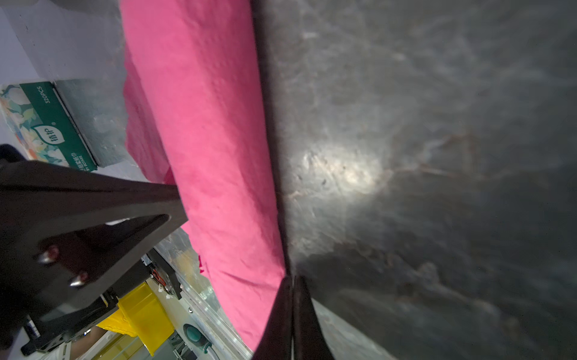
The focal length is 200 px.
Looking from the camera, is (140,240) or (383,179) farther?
(140,240)

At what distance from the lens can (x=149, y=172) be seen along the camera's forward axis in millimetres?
157

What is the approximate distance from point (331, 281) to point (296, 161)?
0.161ft

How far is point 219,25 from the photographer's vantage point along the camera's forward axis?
4.9 cm

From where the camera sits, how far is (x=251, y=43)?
0.055m

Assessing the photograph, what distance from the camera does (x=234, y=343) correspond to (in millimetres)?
241

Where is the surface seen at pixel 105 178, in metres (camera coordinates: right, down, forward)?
(-0.100, 0.003, 0.108)

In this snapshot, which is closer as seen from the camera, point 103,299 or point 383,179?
point 383,179

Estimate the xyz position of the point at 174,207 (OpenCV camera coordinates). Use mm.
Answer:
(-67, 18, 116)

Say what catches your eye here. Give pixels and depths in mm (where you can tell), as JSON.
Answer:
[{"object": "green tissue box", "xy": [47, 124]}, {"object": "long loose roll", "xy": [215, 140], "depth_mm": 63}]

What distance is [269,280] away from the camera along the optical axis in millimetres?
95

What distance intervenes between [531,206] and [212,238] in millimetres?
99

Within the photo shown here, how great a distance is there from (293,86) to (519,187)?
0.175 feet

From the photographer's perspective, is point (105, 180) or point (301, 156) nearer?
point (301, 156)

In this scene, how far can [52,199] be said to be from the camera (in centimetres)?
9.0

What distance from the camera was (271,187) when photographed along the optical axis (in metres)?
0.076

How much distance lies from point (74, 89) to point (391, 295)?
35.2 centimetres

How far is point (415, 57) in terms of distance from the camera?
0.129ft
